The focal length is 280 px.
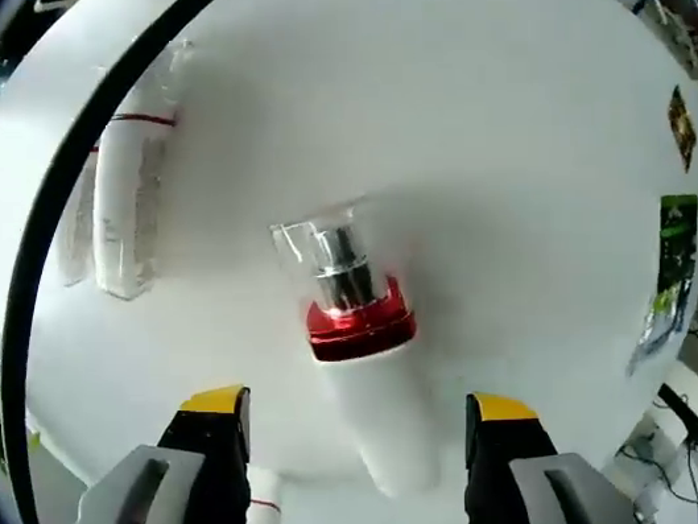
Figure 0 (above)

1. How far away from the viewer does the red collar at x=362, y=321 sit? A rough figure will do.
9cm
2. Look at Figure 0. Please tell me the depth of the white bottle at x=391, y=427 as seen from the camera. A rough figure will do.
10cm
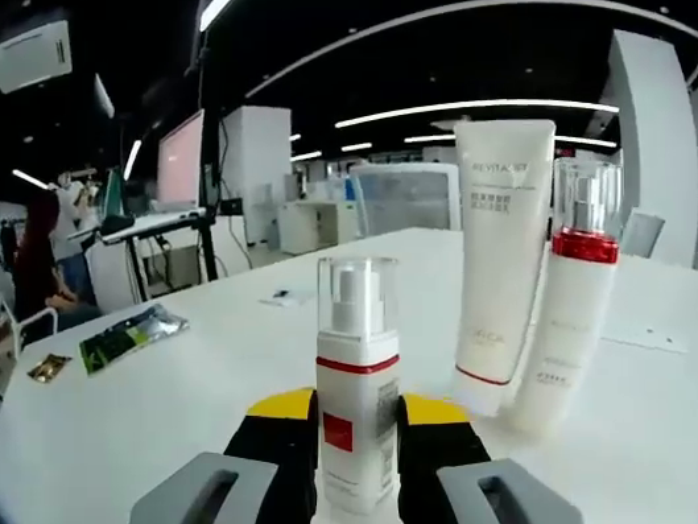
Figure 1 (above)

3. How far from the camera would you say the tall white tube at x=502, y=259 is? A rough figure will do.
13cm
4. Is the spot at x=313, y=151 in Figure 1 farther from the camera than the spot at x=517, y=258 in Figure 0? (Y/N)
Y
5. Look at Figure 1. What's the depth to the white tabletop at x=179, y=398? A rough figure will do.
18cm
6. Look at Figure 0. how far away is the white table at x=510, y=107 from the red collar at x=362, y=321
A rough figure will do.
11cm
